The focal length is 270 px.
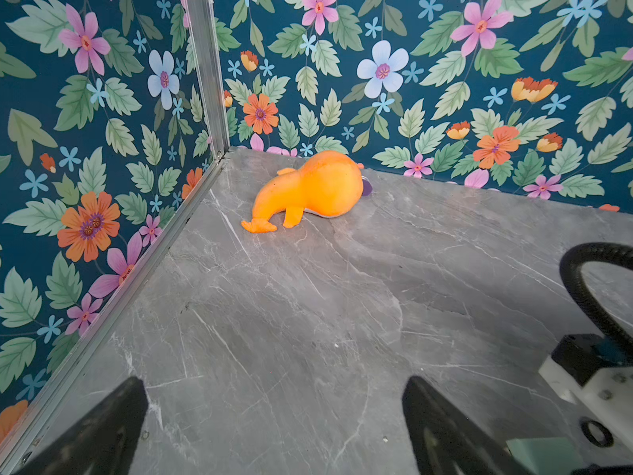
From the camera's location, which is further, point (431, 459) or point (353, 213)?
point (353, 213)

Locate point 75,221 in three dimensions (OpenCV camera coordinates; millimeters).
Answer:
(-330, -21, 323)

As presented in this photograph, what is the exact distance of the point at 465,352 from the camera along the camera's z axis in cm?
37.3

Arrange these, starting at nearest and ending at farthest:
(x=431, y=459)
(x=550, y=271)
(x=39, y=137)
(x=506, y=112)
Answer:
(x=431, y=459)
(x=39, y=137)
(x=550, y=271)
(x=506, y=112)

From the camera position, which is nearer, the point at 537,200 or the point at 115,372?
the point at 115,372

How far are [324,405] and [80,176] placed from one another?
41.6cm

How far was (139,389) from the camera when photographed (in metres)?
0.082

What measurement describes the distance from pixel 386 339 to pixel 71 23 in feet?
1.749

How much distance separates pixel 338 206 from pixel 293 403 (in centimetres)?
28.7

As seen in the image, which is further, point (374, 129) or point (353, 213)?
point (374, 129)

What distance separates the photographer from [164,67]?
1.458 ft

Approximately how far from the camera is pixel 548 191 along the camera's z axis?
0.605m

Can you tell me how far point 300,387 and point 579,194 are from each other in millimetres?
643

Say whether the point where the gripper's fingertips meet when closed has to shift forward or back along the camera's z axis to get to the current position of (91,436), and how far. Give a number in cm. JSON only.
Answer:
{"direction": "back", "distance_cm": 3.4}

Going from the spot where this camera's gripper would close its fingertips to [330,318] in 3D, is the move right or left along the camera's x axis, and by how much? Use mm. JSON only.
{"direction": "right", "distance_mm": 30}

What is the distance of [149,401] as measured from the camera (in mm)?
283

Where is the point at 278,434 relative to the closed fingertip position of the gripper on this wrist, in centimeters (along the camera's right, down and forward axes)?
(-2.9, 14.9, 19.1)

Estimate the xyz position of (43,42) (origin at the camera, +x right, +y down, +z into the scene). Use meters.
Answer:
(-0.298, -0.201, 0.254)

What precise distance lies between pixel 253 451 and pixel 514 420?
29.0 cm

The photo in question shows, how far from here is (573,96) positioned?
0.503m

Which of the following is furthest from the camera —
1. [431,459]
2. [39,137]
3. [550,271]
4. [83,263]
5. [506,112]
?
[506,112]

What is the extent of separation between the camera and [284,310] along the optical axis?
378mm

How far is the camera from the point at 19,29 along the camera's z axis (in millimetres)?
230

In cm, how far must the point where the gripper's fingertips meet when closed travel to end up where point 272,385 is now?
25.2

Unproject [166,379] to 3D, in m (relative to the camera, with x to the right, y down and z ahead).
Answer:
(-0.181, 0.160, 0.299)

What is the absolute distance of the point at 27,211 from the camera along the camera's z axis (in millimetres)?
262

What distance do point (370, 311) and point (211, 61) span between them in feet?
1.823
